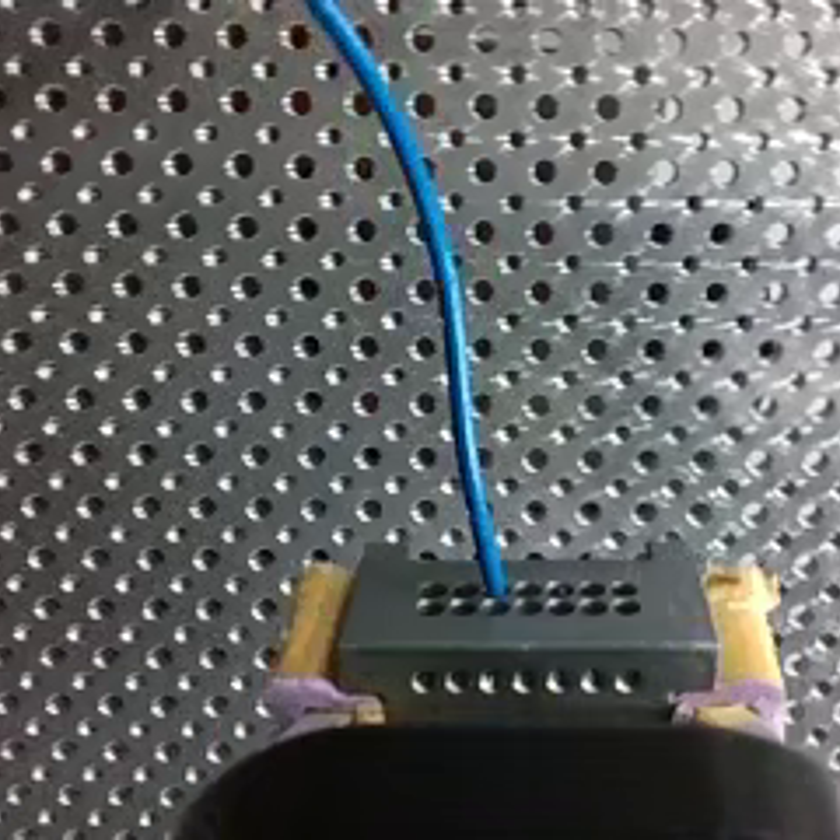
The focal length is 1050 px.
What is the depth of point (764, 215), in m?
0.341
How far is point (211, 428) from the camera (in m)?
0.357
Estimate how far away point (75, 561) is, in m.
0.372
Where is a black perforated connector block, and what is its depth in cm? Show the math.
Position in the image: (579, 652)
Edges: (344, 631), (712, 631)
Size in pixels = 712 − 344 = 368 px
Physical size ≈ 3.8 cm
Depth = focal length × physical size / size in pixels = 1050 × 3.8 / 368 = 10.8 cm
